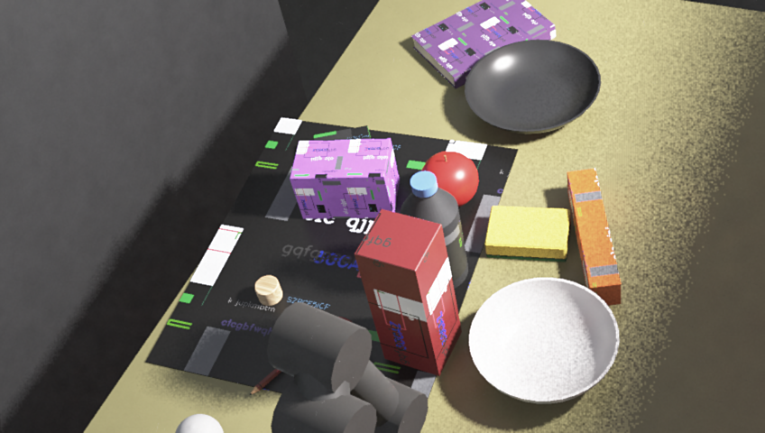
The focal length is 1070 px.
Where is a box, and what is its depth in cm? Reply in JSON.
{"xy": [410, 290], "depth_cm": 114.6}
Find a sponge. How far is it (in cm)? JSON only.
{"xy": [528, 234], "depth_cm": 134.7}
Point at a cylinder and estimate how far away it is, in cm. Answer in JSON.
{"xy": [268, 290], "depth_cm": 135.7}
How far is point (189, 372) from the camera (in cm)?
132.6
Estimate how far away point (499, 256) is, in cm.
136.1
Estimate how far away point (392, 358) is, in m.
1.280
